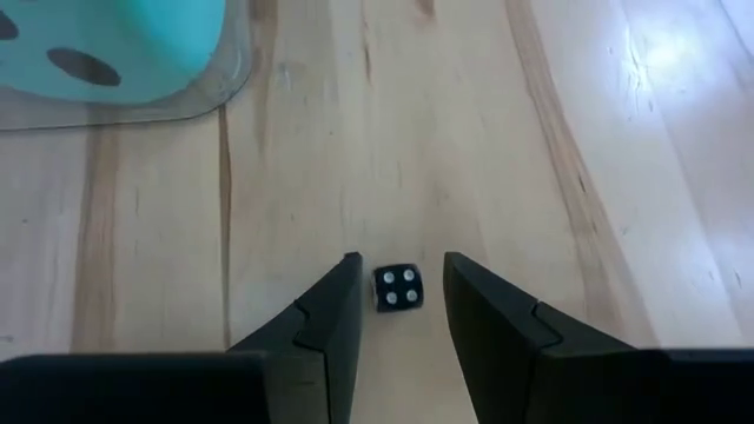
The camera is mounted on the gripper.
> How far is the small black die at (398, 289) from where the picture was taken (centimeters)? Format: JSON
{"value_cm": 11}
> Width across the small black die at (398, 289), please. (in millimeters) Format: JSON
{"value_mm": 14}
